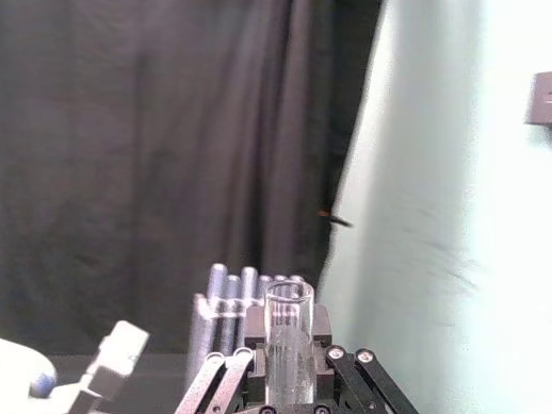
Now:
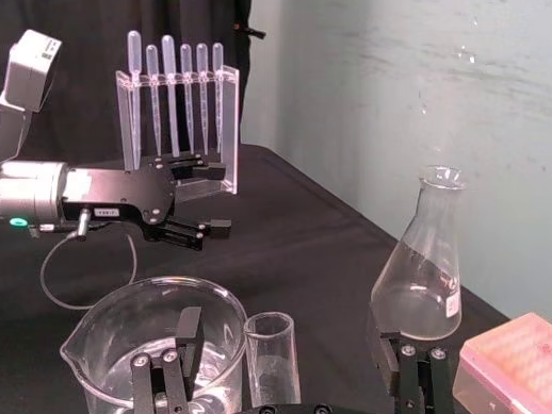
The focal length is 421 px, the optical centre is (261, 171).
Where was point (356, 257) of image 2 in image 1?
out of view
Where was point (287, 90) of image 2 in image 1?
[366, 280]
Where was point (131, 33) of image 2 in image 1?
[216, 266]
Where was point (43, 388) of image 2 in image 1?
out of view
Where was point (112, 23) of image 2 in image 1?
[208, 202]
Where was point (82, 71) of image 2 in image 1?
[173, 239]
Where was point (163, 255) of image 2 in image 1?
out of view
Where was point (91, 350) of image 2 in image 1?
out of view
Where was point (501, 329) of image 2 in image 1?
out of view
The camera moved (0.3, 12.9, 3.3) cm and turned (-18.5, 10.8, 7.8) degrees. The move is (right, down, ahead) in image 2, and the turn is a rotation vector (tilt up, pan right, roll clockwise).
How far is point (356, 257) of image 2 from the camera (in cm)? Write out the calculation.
Same point in image 1: out of view, so can't triangulate
Depth by eye ~ 50.7 cm
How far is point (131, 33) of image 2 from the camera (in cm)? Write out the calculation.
Same point in image 1: (216, 266)
Lens distortion: small
Without the rotation = (216, 266) rotated by (18.5, -10.8, -7.8) degrees = (139, 140)
Shift in y = 140 - 33 = 107 px
Pixels from centre = 140 - 171 = -31 px
Depth = (focal length * move down - pixels from centre * move ahead) / shift = (421 * 12.9 - (-31) * 3.3) / 107 = (5430.9 - (-102.3)) / 107 = 5533.2 / 107 = 51.7 cm
